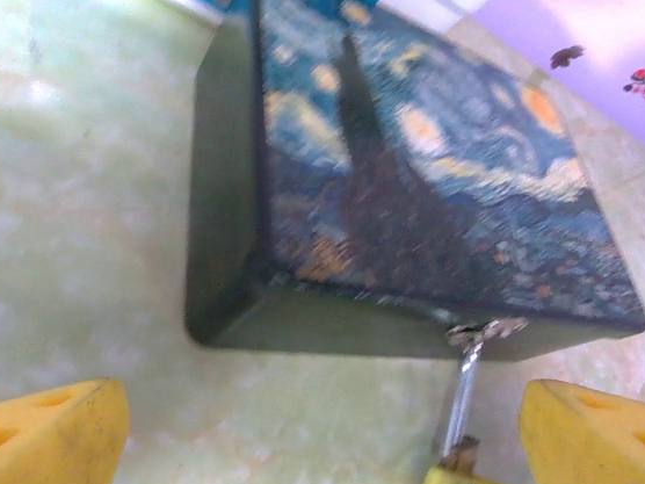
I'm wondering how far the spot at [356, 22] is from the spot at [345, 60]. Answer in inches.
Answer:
1.4 in
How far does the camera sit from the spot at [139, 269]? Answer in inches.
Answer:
8.0 in
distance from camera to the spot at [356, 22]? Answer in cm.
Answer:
22.8 cm
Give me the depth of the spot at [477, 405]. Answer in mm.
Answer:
279 mm
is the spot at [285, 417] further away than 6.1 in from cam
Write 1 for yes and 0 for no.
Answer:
1
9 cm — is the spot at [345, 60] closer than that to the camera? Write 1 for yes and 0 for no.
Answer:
0
